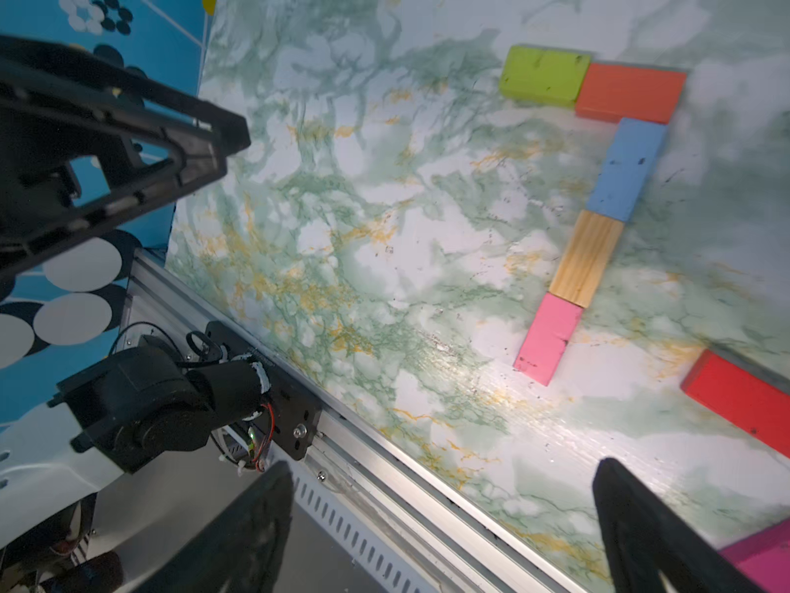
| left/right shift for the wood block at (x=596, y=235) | 110 millimeters to the right |
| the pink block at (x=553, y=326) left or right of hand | right |
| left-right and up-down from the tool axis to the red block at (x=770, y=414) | 194 millimeters to the right and 59 millimeters down |
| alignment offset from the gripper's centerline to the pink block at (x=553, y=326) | 85 millimeters to the right and 43 millimeters down |
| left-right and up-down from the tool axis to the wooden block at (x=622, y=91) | 124 millimeters to the right and 100 millimeters up |
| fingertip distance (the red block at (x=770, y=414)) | 219 millimeters |
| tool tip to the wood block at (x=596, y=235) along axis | 161 millimeters |
